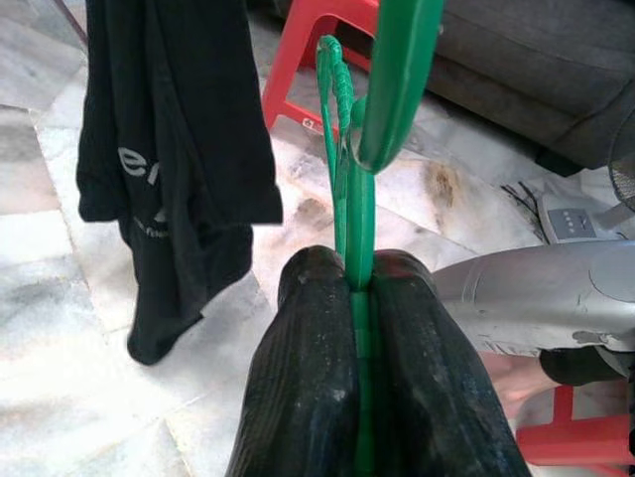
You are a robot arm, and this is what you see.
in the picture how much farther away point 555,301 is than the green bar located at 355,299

8.8 inches

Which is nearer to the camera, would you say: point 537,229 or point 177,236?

point 177,236

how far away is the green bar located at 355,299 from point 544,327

11.8 inches

